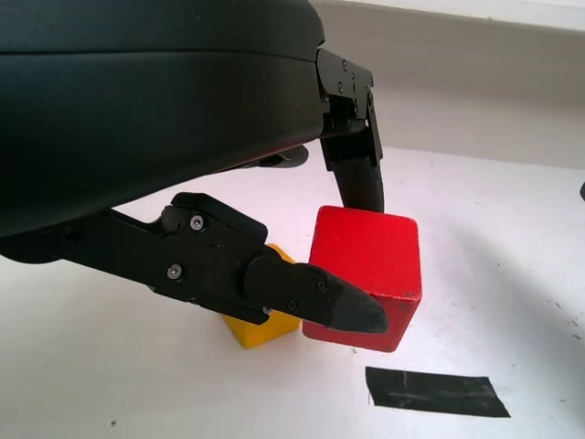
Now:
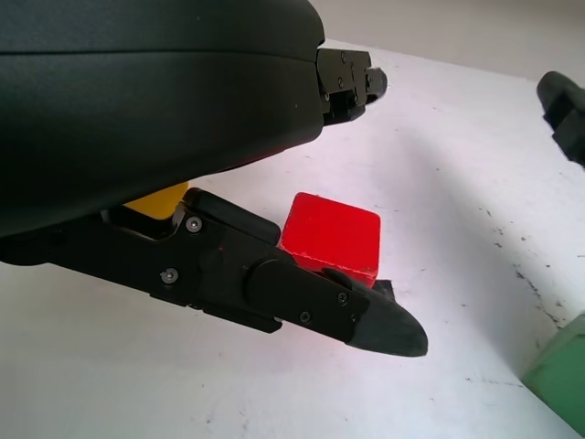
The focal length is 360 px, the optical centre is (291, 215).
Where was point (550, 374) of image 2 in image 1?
out of view
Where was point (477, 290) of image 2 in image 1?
[570, 384]
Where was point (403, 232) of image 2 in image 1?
[484, 329]
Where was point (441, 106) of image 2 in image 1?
[483, 201]
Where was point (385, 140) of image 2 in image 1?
[443, 239]
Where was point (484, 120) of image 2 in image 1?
[526, 211]
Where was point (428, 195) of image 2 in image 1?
[496, 290]
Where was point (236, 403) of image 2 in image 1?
out of view
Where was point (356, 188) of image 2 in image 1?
[431, 289]
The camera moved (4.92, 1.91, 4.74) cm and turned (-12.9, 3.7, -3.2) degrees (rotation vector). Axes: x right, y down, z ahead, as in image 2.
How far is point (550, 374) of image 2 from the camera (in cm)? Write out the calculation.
Same point in image 1: out of view, so can't triangulate
Depth by eye ≈ 16.5 cm
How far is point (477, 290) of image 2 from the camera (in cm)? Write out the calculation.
Same point in image 1: (570, 384)
Lens distortion: small
With the camera's turn undone = (570, 384) rotated by (12.9, -3.7, 3.2) degrees = (509, 301)
Parallax in x = 509 - 477 = 32 px
Pixels from centre = 509 - 291 = 218 px
Depth = (focal length · move right - pixels from centre · move ahead) / parallax = (360 · 4.92 - 218 · 4.74) / 32 = (1771.2 - 1033.32) / 32 = 737.88 / 32 = 23.1 cm
